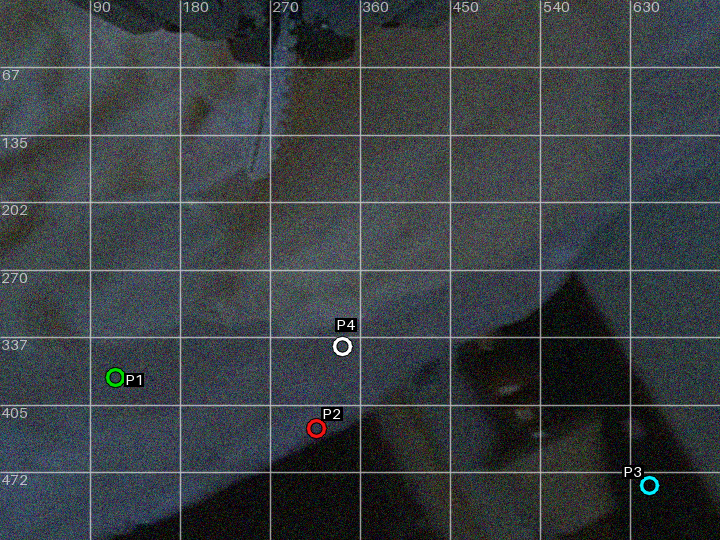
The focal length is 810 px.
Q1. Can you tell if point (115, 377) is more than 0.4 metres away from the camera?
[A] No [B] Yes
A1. B

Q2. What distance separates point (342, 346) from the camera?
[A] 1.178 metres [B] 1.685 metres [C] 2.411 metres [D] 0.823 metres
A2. A

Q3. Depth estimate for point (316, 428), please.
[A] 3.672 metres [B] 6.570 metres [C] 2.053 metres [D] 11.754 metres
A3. C

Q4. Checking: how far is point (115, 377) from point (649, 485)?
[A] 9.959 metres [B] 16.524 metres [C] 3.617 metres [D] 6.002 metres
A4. C

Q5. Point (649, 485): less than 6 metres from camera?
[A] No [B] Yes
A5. B

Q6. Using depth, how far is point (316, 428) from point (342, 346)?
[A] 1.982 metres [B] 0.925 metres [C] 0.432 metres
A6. B

